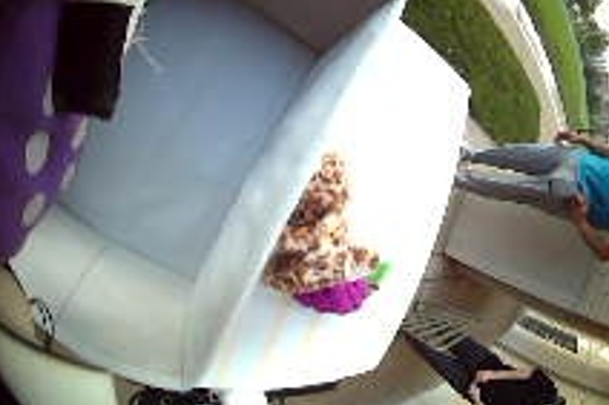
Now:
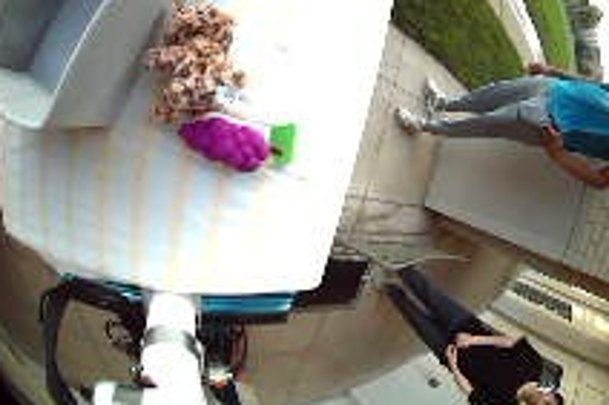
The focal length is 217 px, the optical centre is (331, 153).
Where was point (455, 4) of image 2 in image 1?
[481, 50]
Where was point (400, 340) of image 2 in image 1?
[410, 377]
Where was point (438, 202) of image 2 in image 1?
[458, 251]
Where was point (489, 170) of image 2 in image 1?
[510, 223]
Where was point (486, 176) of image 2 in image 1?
[507, 229]
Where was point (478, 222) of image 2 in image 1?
[496, 273]
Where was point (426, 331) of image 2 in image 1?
[440, 374]
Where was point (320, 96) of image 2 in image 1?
[408, 223]
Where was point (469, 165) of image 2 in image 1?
[491, 216]
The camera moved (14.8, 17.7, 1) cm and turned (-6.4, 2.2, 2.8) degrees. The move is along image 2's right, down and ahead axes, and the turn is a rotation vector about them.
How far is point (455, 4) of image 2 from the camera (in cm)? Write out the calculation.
In image 1: (481, 50)
Lens distortion: too large to triangulate
Depth by eye ≈ 159.4 cm
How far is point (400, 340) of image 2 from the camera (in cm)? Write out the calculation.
In image 1: (410, 377)
Lens distortion: too large to triangulate
Depth by eye ≈ 207.1 cm
